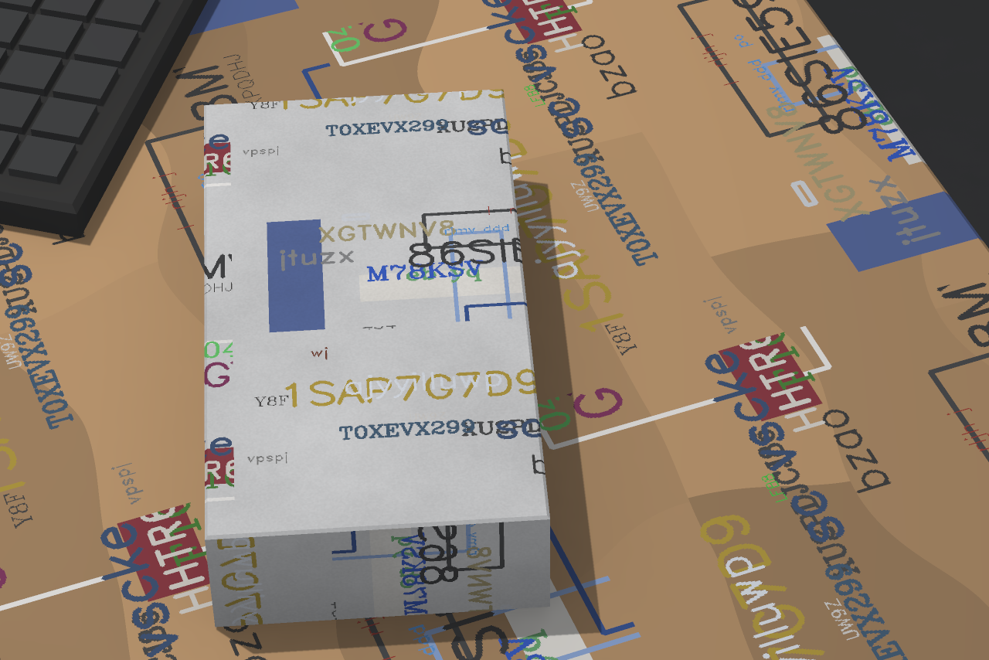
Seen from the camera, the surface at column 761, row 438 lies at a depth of 88.9 centimetres.
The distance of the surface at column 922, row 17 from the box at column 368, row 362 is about 154.4 centimetres.
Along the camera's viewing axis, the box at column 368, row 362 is 86.1 centimetres out.
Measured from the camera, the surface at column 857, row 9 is 234.9 centimetres away.
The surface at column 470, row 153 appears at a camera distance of 92.3 centimetres.
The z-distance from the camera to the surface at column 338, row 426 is 84.3 centimetres.
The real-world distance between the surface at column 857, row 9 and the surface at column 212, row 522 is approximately 159.7 centimetres.
